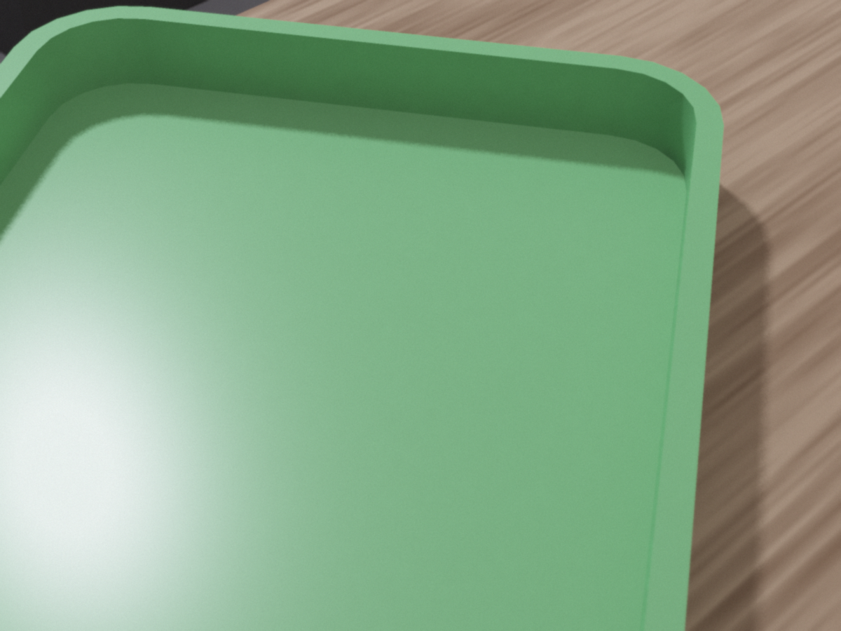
Measured from the camera, point (340, 452) is 360 millimetres away.
Comparing point (264, 470) with point (390, 179), the object at greater depth is point (390, 179).
The additional distance from the camera to point (25, 10), beyond point (529, 470), is 1597 millimetres.
Between point (343, 3) and point (361, 540), the lens is nearest to point (361, 540).
The distance from point (343, 3) to point (361, 540) is 259 millimetres.
Going straight from point (529, 470) to point (390, 179) covers 126 millimetres.
